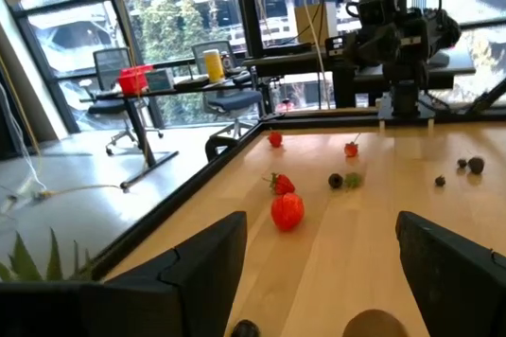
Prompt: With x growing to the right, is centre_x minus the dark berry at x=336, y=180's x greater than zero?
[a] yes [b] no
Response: [b]

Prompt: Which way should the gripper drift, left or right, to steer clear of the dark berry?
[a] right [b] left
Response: [b]

